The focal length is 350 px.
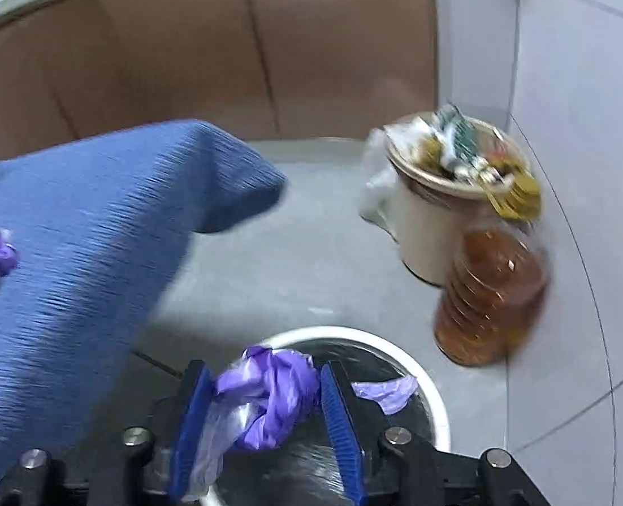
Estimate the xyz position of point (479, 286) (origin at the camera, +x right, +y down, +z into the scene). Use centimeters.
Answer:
(24.1, 4.2, 45.3)

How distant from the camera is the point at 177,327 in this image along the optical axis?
0.701 metres

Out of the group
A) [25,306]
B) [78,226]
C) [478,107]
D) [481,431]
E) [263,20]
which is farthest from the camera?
[263,20]

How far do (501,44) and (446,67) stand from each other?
155 mm

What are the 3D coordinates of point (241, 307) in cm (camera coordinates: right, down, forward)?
(-14.8, 11.5, 72.3)

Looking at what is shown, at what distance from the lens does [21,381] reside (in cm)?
13.0

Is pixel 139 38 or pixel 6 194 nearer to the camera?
pixel 6 194

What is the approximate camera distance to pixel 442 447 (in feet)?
0.861

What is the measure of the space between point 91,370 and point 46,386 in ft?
0.116

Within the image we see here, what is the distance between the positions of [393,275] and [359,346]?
413 millimetres

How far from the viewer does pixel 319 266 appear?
30.78 inches

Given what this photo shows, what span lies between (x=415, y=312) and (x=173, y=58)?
93.1 cm

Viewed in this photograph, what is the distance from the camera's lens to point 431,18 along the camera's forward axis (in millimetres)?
657

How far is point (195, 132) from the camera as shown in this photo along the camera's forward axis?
0.294 meters

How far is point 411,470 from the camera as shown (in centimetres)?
5.9

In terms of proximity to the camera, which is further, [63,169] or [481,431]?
[481,431]

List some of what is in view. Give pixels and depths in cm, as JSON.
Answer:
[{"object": "bin", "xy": [434, 398], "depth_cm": 29.8}, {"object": "amber oil bottle", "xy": [490, 302], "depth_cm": 45.4}]

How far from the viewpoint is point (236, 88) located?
2.967 feet
